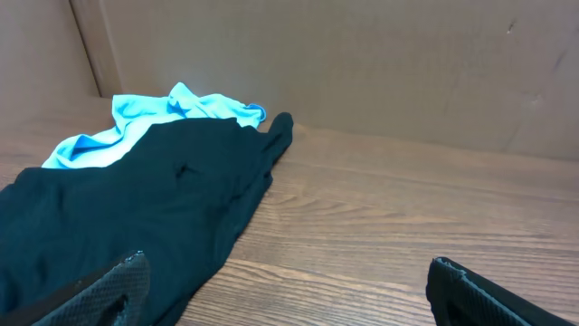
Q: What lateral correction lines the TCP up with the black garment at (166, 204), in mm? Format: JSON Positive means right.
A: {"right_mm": -133}
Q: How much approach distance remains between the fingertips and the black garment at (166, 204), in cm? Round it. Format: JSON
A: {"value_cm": 19}
